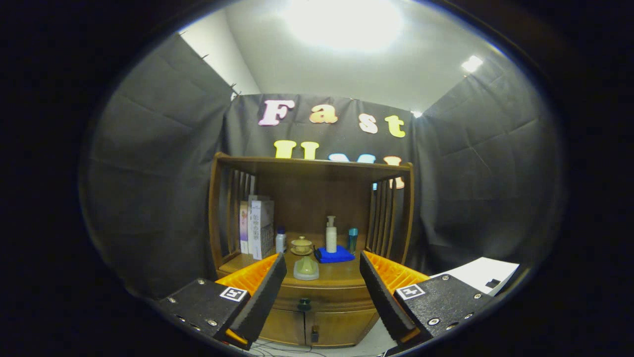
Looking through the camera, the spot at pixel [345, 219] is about 71.7 cm away.
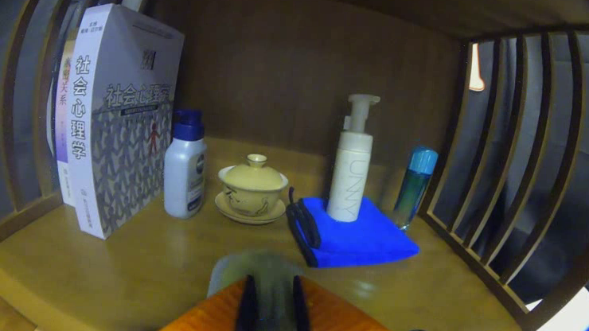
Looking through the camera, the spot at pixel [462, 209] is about 31.0 cm away.
